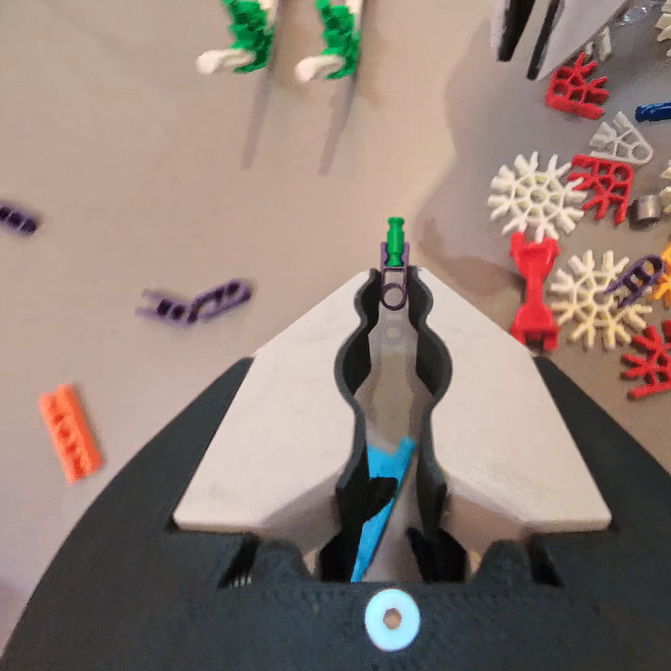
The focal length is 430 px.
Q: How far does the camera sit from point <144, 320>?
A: 197 millimeters.
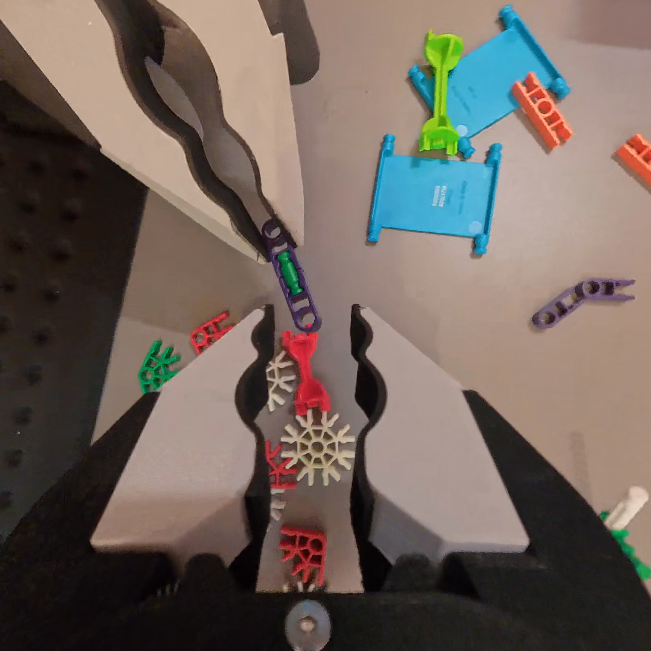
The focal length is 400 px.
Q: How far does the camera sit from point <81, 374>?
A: 206 millimeters.
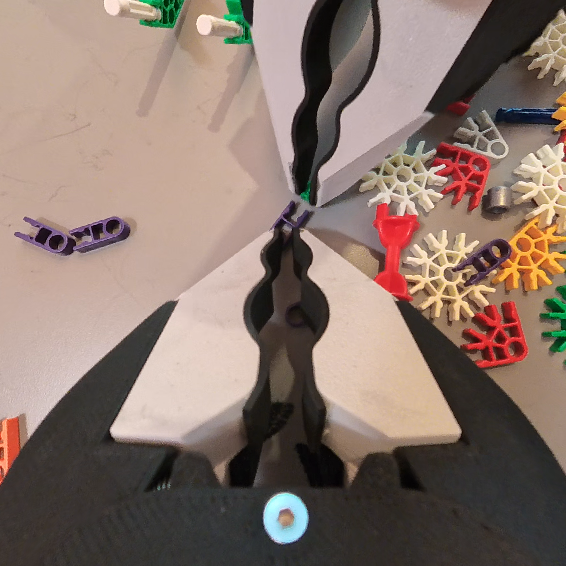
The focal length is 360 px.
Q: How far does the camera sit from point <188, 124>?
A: 166 millimeters.
